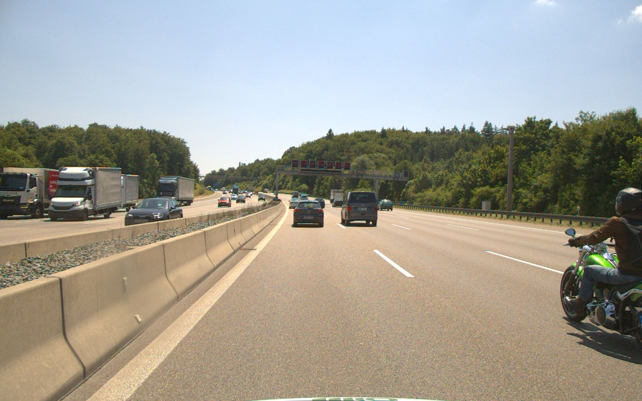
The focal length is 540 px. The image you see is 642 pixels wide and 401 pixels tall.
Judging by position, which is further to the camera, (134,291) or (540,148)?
(540,148)

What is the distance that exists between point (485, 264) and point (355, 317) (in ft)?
23.1

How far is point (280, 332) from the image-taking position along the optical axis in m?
6.28

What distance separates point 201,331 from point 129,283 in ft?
3.23

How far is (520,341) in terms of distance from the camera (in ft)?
19.6

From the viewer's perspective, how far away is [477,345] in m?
5.74

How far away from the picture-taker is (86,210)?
111ft

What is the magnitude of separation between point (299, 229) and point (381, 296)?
60.2 feet

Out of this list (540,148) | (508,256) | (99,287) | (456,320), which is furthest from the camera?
(540,148)

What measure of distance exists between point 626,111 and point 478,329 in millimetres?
41908

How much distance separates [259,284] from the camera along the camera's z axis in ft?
31.8

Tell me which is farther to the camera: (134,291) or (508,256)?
(508,256)

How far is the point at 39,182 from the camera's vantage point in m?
35.4

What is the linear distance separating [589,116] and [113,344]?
165 ft

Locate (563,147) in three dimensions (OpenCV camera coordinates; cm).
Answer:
(2206, -442, 5023)

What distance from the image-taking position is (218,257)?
1220cm

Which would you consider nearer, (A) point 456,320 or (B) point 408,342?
(B) point 408,342

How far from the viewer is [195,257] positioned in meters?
10.1

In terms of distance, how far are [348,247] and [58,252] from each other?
31.8ft

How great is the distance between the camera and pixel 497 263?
1341 cm

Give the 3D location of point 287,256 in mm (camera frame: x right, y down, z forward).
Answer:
(-1026, 1497, 14278)

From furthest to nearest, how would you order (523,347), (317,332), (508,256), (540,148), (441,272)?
1. (540,148)
2. (508,256)
3. (441,272)
4. (317,332)
5. (523,347)

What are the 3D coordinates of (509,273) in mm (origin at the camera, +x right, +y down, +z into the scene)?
(3867, 1533, 11398)
